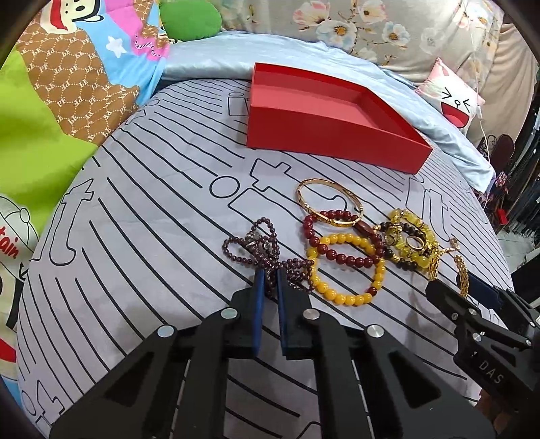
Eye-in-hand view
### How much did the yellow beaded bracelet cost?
I can't tell its price from the photo.

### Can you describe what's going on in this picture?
A black gripper reaches over a white cloth with black line patterns, where beaded jewellery and gold-coloured bangles lie in front of an open red box, with colourful fabrics and a cushion behind.

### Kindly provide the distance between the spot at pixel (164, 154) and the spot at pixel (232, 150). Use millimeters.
72

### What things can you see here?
There are beaded strands and bracelets, gold-coloured bangles, an open box, a patterned cloth surface, colourful fabrics, a cushion and black gripper parts.

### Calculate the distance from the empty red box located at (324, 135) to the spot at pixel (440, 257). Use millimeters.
184

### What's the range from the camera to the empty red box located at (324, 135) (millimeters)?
197

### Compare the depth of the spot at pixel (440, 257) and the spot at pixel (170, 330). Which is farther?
spot at pixel (440, 257)

